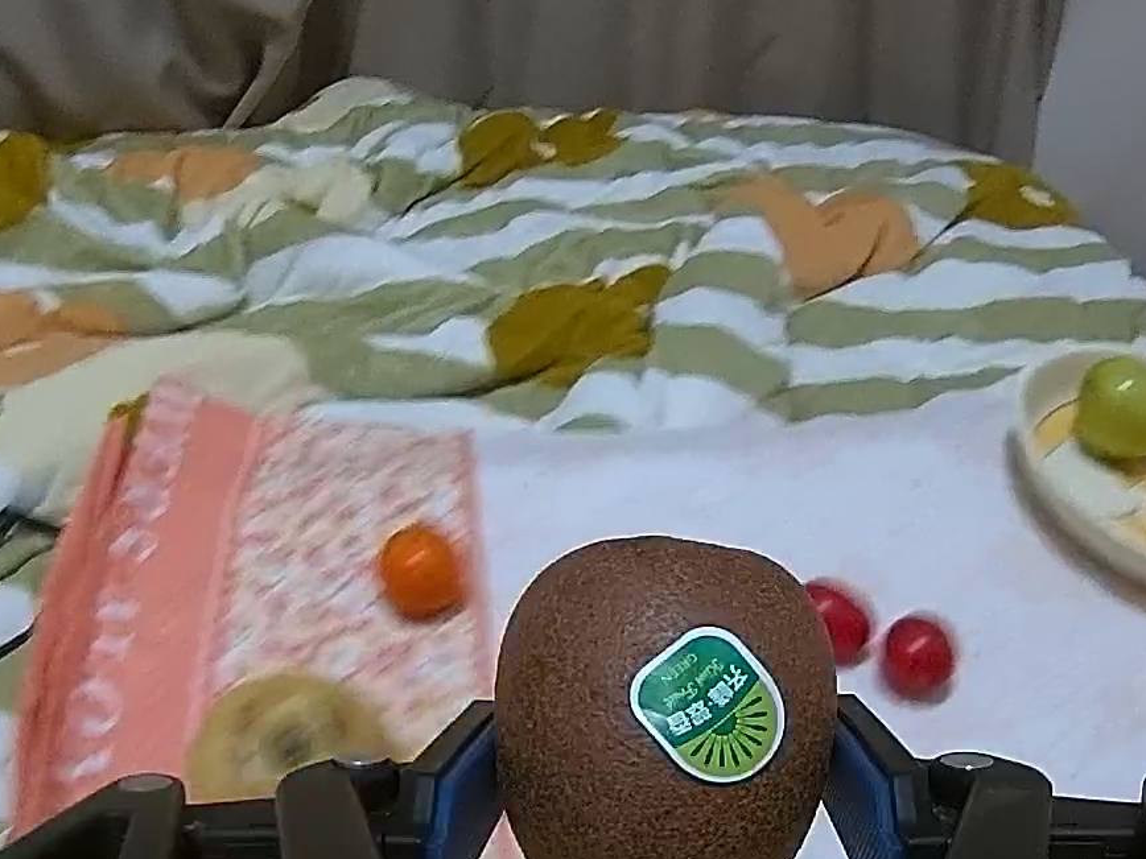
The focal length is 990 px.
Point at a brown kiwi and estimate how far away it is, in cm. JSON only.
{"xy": [655, 837], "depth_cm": 12.1}
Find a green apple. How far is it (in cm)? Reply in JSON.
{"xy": [1125, 403], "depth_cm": 46.6}
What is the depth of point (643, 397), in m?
0.752
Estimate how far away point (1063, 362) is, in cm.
51.5
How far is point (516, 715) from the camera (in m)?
0.130
